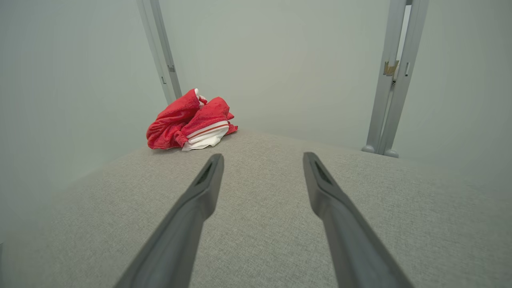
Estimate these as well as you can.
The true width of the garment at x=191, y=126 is 12.2 cm.
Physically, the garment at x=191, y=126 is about 19.0 cm in length.
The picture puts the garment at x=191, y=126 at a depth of 45.0 cm.
